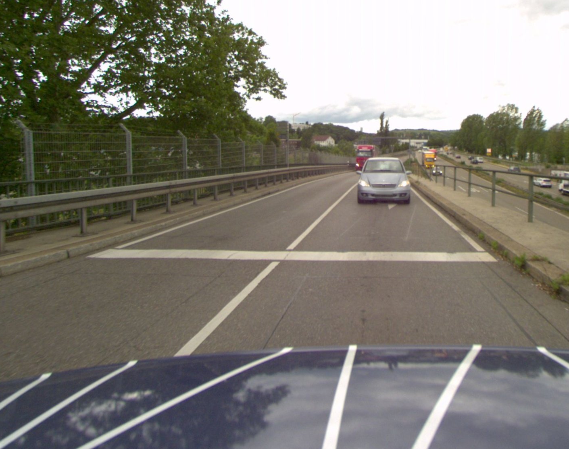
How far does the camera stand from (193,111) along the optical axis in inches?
550

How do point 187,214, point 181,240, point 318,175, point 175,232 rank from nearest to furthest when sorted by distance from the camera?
point 181,240, point 175,232, point 187,214, point 318,175

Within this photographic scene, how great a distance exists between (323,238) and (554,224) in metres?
31.2

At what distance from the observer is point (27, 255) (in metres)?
6.97

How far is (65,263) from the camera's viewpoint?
659cm

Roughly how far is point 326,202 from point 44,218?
8.57m

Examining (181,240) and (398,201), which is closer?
(181,240)

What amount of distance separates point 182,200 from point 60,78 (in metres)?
4.73

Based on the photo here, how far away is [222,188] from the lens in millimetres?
14580

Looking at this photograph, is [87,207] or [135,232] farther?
[135,232]

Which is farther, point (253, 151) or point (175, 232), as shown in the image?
point (253, 151)

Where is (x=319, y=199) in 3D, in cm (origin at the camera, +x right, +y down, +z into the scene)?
(141, -95, 1433)

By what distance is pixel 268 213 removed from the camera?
11.3 metres

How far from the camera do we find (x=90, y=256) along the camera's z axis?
7.01m

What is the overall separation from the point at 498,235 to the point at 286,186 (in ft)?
44.1

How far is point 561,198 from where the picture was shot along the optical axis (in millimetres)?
36295

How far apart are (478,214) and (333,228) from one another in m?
3.62

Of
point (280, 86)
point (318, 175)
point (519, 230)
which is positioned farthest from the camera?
point (318, 175)

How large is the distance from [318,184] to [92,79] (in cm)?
1267

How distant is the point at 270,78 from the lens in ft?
64.8

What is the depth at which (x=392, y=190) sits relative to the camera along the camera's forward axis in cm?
1182

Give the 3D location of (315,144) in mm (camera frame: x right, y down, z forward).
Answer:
(3939, -9933, 45296)

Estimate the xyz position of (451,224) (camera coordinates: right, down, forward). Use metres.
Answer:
(3.99, 0.04, 8.30)
